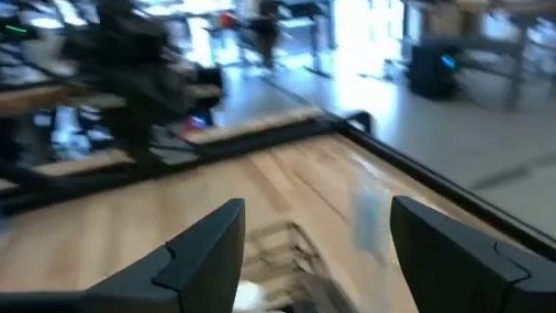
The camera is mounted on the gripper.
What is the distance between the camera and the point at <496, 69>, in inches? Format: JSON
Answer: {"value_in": 117.9}
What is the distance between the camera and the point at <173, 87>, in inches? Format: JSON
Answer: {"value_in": 15.9}
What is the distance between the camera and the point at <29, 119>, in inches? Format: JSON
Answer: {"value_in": 56.2}
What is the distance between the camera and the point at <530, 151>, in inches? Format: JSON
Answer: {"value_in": 87.8}
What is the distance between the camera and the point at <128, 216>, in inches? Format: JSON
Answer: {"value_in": 20.2}
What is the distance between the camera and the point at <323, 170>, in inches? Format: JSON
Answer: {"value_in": 22.5}
